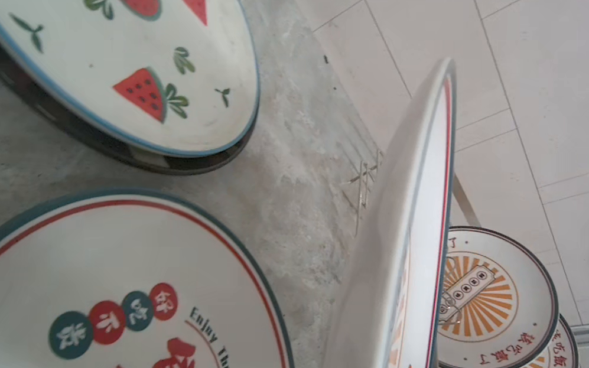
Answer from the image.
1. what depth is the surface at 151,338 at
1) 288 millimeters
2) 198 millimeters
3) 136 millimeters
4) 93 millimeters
2
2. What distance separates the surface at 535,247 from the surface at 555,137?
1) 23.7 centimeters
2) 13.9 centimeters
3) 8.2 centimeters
1
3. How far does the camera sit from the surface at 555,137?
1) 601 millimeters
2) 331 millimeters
1
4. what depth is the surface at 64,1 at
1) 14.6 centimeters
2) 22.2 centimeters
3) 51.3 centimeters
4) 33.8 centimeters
2
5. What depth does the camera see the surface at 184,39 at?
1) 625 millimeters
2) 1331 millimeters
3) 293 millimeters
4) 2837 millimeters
3
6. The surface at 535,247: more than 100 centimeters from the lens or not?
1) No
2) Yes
1
